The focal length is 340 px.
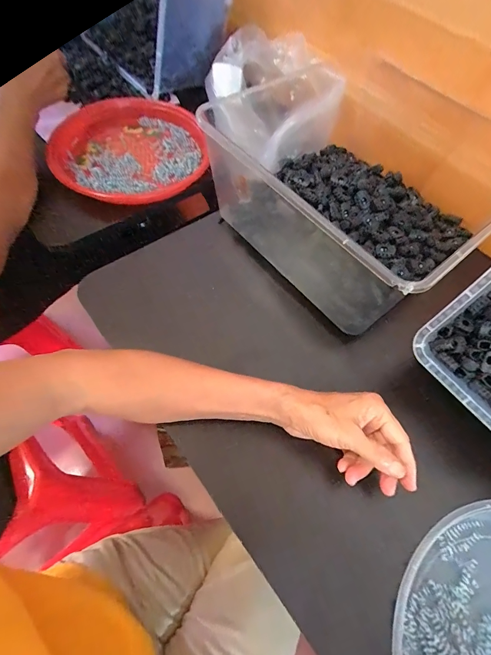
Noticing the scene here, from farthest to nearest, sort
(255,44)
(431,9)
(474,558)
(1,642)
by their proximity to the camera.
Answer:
(255,44) > (431,9) > (474,558) > (1,642)

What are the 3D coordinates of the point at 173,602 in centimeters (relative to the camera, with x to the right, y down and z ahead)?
(-8.8, 34.0, 41.7)

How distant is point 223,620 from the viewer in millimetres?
382

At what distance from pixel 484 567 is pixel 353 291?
0.920 feet

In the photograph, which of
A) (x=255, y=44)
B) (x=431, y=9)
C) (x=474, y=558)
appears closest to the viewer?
(x=474, y=558)

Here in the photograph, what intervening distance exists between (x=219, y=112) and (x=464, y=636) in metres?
0.614

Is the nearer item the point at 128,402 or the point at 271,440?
the point at 128,402

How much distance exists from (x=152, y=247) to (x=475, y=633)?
511mm

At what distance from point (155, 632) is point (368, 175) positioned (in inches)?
26.47

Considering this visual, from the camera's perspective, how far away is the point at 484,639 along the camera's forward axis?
274 millimetres

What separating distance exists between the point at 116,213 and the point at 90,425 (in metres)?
0.724

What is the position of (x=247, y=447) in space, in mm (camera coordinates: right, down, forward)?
(2, 133, 374)

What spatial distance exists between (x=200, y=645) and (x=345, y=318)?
0.401 m

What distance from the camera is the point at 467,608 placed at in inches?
11.16

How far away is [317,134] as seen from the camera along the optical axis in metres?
0.523

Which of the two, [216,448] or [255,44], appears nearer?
[216,448]

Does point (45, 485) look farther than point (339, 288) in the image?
Yes

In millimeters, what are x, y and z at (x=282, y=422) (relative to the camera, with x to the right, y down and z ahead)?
(35, 89, 316)

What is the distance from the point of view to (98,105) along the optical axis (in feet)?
1.937

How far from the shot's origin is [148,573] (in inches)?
17.00

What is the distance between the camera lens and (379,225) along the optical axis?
399mm

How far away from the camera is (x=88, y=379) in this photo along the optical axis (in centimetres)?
29.3

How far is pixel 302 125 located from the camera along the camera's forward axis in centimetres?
49.2
